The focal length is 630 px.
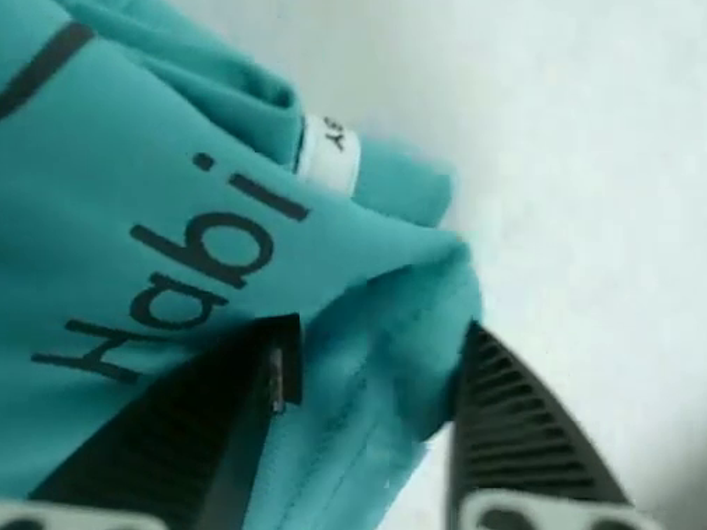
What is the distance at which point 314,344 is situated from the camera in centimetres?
12.5

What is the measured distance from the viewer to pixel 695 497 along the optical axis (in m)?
0.15

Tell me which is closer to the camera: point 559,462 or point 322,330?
point 559,462

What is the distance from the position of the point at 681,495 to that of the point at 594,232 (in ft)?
0.23

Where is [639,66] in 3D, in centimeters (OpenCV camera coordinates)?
(4.8, -3.3, 10.7)

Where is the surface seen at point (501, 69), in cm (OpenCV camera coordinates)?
(2.5, -3.3, 10.7)

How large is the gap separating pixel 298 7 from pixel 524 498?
80mm

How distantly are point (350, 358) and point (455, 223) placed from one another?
33 millimetres

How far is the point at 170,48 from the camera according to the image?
99mm

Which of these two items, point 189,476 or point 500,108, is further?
point 500,108

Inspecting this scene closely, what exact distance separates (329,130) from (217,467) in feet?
0.18

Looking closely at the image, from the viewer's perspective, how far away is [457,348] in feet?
0.39

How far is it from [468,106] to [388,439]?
0.217 ft

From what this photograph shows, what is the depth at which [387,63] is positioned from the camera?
106mm

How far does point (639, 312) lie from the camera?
0.13 metres

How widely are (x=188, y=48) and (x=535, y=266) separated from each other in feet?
0.24

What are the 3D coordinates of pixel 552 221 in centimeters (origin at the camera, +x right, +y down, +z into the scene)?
(3.7, -0.8, 11.8)

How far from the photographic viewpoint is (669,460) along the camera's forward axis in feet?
0.46

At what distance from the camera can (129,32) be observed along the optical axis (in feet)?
0.32

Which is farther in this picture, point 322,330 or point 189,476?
point 322,330

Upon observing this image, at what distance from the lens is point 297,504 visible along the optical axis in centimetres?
13.6
